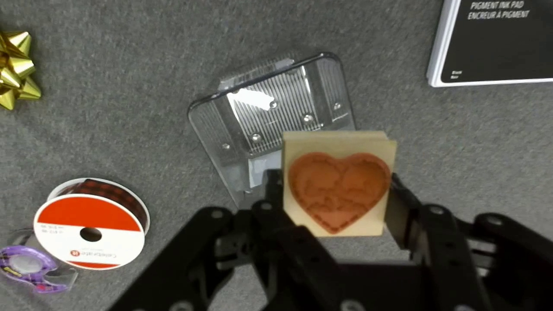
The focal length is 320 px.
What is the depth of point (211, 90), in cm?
27.4
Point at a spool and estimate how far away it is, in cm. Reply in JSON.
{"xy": [91, 223], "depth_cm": 30.6}
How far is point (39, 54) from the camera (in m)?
0.246
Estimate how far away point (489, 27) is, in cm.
26.0
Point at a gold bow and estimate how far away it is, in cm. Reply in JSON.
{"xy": [18, 85], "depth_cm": 23.8}
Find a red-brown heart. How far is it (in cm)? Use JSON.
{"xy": [338, 186], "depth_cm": 14.3}
